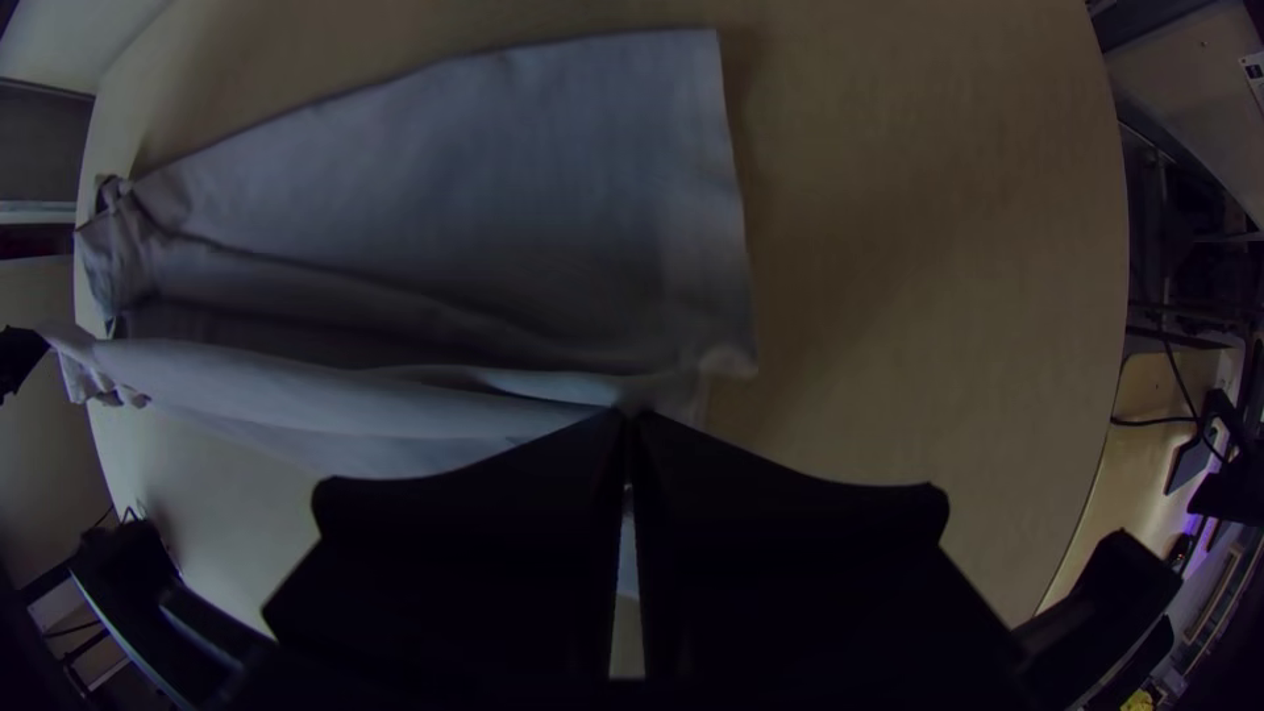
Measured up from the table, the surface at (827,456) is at 0mm.
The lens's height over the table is 184mm.
